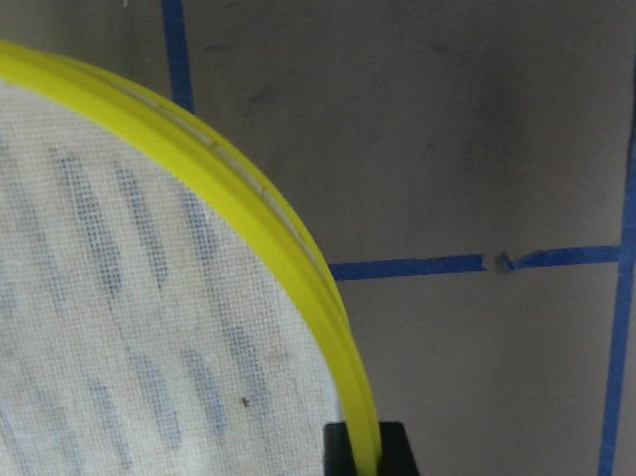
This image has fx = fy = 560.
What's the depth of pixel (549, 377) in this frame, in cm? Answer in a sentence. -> Looking through the camera, pixel (549, 377) is about 33.5cm away.
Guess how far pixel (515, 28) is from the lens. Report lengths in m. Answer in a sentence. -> The depth of pixel (515, 28) is 0.283m.
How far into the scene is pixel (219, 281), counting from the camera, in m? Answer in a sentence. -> Pixel (219, 281) has a depth from the camera of 0.153m.
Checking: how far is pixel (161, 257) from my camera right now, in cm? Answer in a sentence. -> The range from the camera to pixel (161, 257) is 15.2cm.
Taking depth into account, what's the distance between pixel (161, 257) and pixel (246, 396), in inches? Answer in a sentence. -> As the crow flies, pixel (161, 257) to pixel (246, 396) is 1.8in.
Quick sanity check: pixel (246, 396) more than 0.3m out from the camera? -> no
